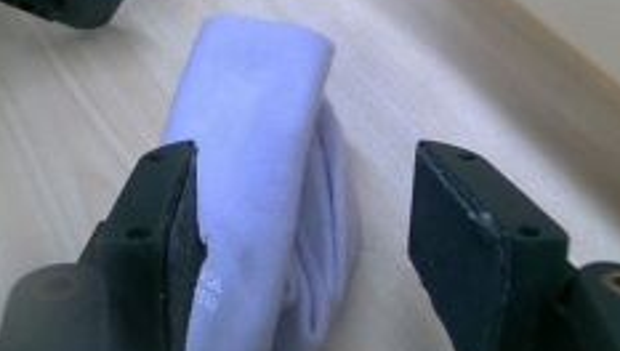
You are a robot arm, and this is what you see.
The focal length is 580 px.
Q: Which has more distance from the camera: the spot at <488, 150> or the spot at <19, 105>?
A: It would be the spot at <19, 105>.
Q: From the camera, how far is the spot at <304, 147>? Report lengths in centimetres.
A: Maybe 13 cm.
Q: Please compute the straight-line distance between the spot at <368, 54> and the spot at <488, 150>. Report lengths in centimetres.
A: Just about 4 cm.
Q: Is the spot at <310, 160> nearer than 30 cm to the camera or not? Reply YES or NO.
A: YES
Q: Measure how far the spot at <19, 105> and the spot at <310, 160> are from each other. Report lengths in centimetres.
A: Straight line: 11 cm.
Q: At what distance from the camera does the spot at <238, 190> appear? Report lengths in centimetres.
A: Approximately 13 cm.
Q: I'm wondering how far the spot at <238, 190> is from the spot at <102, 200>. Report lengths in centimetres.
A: Straight line: 7 cm.
